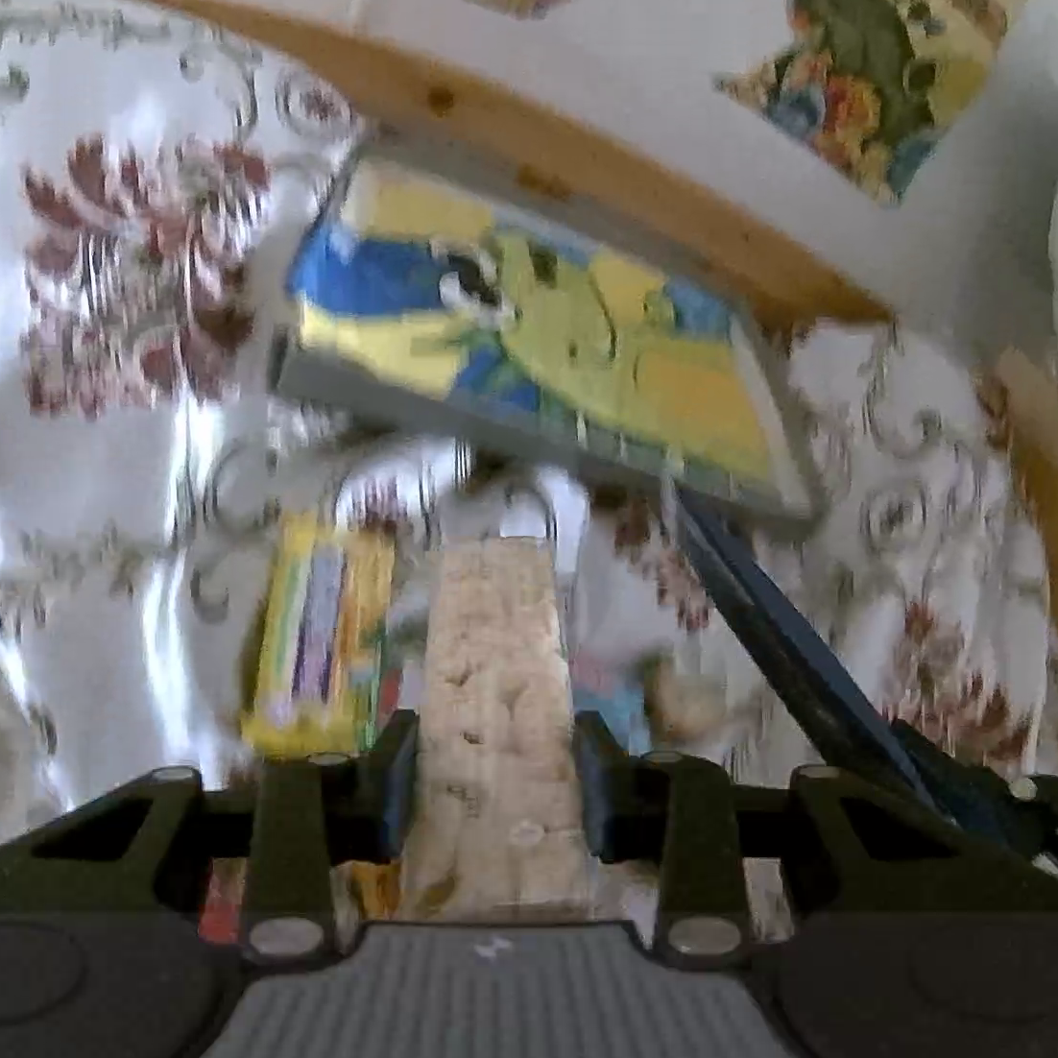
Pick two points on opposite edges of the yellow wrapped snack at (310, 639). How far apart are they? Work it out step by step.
True size ≈ 5.3 cm
Edges: (260, 629), (381, 654)
Size in pixels = √((381 - 260)² + (654 - 629)²) = 124 px
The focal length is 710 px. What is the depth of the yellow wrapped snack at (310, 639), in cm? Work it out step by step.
Depth = focal length · true size / size in pixels = 710 · 5.3 / 124 = 30.3 cm
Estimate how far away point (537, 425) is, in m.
0.361
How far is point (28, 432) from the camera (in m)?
0.253
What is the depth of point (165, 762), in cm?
23.6
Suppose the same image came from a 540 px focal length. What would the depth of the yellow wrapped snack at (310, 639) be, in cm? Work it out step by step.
Depth = focal length · true size / size in pixels = 540 · 5.3 / 124 = 23.1 cm
